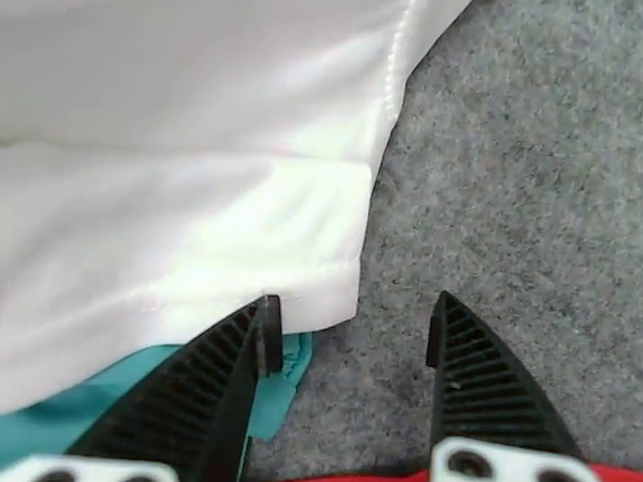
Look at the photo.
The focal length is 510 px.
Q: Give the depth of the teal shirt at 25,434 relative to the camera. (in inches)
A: 4.6 in.
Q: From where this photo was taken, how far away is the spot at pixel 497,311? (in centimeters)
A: 16.3 cm.
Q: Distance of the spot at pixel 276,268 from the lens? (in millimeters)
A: 124 mm.
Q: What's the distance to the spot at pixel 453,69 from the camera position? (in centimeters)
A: 15.5 cm.
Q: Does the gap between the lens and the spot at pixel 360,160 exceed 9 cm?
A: Yes.
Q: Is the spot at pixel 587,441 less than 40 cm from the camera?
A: Yes.
